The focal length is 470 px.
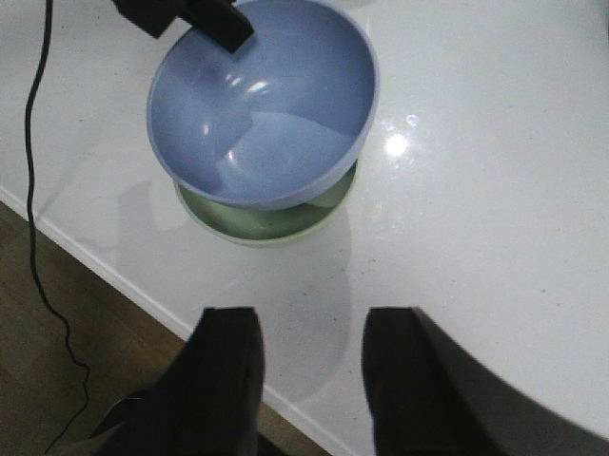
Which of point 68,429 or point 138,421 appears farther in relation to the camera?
point 68,429

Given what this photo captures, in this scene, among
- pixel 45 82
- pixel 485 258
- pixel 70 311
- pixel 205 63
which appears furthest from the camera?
pixel 70 311

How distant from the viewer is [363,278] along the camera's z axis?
1.151 ft

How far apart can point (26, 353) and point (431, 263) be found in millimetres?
1185

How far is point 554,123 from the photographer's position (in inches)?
15.39

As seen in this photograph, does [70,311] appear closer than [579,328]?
No

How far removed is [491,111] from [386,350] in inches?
14.09

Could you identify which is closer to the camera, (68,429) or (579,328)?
(579,328)

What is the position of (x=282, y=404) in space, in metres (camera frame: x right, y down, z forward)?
(-0.013, 0.127, 0.320)

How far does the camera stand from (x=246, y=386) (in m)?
0.089

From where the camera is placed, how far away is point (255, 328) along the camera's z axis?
0.348 feet

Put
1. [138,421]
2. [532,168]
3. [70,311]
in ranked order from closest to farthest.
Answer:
[138,421]
[532,168]
[70,311]

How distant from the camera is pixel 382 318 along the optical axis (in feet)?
0.350

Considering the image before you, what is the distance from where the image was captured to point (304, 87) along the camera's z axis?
0.338m

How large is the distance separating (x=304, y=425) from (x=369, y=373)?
0.238m

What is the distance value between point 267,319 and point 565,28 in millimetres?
373

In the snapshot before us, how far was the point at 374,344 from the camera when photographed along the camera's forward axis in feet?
0.321

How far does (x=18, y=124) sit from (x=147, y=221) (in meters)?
0.172

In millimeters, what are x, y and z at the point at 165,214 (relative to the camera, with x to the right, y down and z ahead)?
(-113, -2, 388)

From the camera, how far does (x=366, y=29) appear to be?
0.451 m

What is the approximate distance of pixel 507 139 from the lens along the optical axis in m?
0.389

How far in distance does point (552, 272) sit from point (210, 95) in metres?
0.277

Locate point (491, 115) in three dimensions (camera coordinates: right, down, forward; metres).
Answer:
(0.161, -0.086, 0.399)
